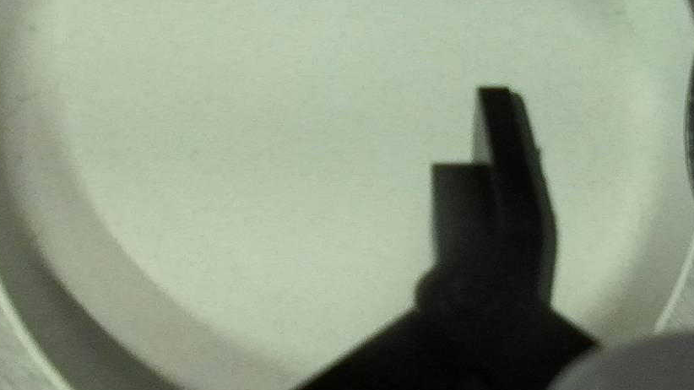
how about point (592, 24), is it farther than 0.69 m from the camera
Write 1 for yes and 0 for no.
0

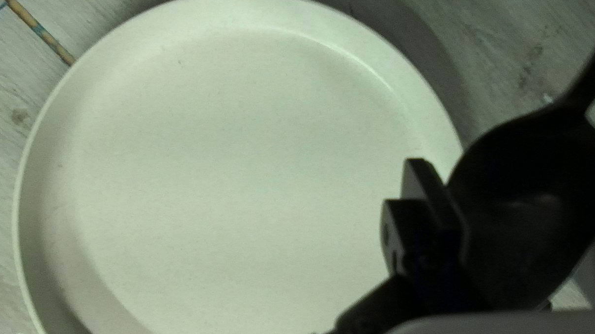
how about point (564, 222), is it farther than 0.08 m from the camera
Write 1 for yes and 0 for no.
1

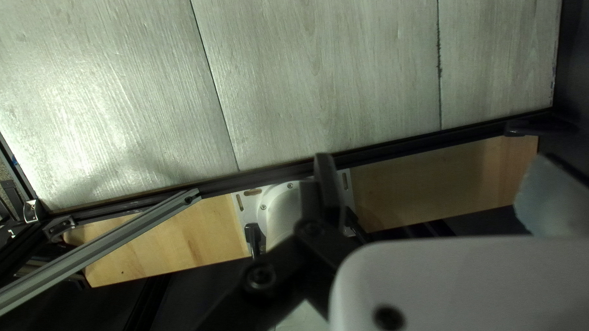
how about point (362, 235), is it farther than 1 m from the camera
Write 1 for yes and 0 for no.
0

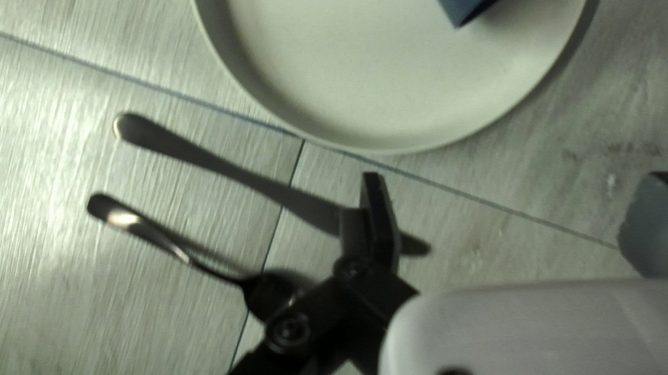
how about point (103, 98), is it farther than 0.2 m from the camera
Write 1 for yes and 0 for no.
1

